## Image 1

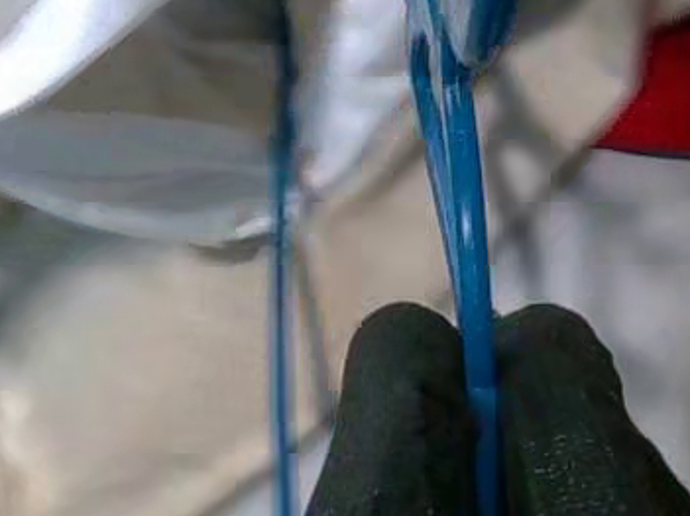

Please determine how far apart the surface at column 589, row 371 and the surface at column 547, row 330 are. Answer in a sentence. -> The distance of the surface at column 589, row 371 from the surface at column 547, row 330 is about 0.8 cm.
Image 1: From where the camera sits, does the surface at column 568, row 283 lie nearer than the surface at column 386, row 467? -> No.
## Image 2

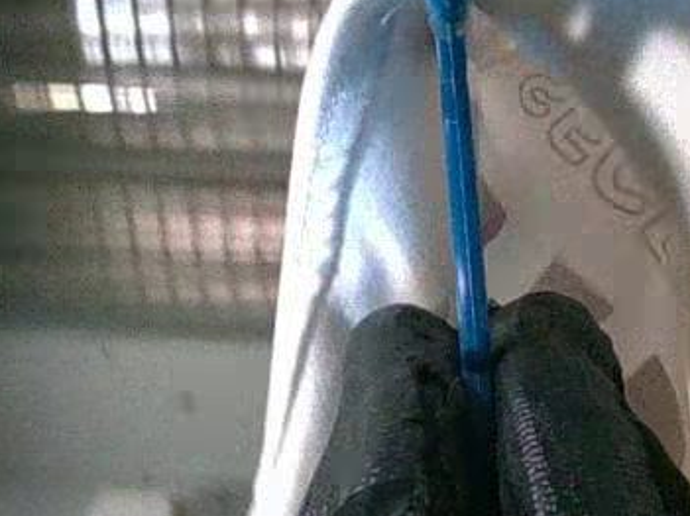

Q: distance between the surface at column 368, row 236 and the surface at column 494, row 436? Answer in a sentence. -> The direct distance between the surface at column 368, row 236 and the surface at column 494, row 436 works out to 4.5 cm.
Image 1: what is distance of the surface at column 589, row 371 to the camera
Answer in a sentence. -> The z-distance from the camera to the surface at column 589, row 371 is 7.4 cm.
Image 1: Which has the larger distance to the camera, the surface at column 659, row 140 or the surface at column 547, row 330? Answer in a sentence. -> Of the surface at column 659, row 140 and the surface at column 547, row 330, the one with the larger depth is the surface at column 659, row 140.
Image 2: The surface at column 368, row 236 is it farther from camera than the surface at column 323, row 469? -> Yes.
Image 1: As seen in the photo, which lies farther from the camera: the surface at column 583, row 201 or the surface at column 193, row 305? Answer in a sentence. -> Comparing the surface at column 193, row 305 and the surface at column 583, row 201, the more distant object is the surface at column 193, row 305.
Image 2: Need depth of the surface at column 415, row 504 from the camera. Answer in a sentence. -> The surface at column 415, row 504 sits 6.0 cm from the camera.
